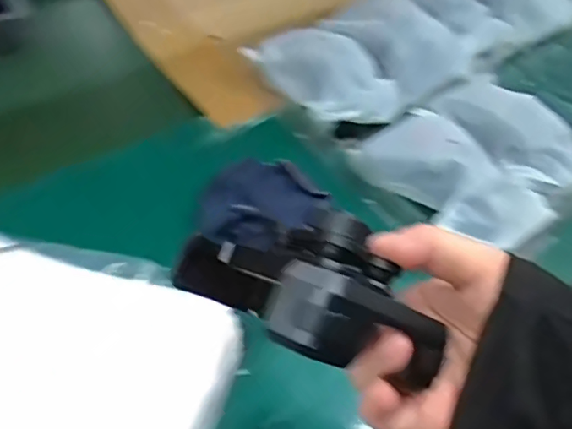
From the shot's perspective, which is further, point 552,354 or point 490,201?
point 490,201

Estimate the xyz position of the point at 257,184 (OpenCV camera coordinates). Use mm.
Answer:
(-25, -26, 448)

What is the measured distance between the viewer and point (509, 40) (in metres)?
0.632

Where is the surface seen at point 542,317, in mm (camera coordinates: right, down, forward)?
(107, 43, 217)

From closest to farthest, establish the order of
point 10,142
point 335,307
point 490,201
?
point 335,307, point 490,201, point 10,142

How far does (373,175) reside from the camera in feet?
1.650

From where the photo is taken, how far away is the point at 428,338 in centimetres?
22.3

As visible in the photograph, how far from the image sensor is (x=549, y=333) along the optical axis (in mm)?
214

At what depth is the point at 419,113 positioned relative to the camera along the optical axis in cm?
52.9

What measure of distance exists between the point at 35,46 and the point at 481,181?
506 millimetres

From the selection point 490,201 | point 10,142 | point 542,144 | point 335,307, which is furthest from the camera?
point 10,142

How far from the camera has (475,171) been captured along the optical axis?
445 mm

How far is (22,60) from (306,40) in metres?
0.321

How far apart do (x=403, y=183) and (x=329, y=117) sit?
98 millimetres

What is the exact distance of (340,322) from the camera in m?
0.194

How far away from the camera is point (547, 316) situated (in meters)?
0.217

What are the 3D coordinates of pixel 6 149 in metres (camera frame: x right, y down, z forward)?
(-0.301, -0.070, 0.562)

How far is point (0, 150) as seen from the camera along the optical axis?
1.838 feet

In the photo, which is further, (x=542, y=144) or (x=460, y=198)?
(x=542, y=144)

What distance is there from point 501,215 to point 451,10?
0.254 meters

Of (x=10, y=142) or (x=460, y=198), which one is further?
(x=10, y=142)

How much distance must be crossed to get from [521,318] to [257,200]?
0.258 metres

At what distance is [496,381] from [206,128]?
0.392 metres
